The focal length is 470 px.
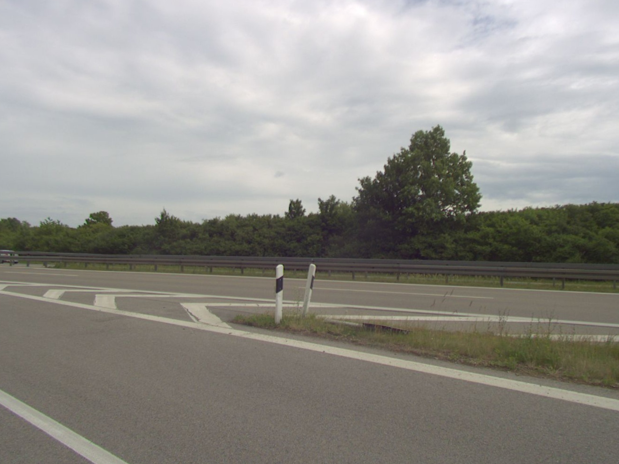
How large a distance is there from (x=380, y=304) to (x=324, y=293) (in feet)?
10.9

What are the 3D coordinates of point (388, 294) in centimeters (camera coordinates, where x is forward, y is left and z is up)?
(1426, -238, -183)

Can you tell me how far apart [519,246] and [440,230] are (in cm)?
656

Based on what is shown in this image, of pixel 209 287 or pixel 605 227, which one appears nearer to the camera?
pixel 209 287

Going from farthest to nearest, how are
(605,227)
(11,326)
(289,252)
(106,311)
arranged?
(289,252)
(605,227)
(106,311)
(11,326)

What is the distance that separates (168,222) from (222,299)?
41843 mm

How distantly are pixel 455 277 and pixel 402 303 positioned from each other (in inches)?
402

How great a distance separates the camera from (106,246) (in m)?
53.7

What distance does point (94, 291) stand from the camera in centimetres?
1453

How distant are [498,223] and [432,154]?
8.28 metres

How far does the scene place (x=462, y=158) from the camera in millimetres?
41822

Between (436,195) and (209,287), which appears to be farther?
(436,195)

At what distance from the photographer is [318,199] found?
46.4 metres

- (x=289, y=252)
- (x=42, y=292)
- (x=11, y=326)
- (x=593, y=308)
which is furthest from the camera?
(x=289, y=252)

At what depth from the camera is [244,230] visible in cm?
4801

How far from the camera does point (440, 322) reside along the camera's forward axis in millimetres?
8858

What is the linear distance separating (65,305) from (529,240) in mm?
31745

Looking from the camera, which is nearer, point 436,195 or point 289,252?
point 436,195

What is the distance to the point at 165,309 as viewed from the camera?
10.3 meters

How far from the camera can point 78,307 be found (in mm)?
10783

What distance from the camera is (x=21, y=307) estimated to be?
11.0 metres

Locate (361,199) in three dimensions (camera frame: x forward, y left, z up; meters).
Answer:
(44.83, -4.89, 3.03)

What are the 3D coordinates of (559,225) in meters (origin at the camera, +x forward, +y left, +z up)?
(34.70, -18.03, 0.43)
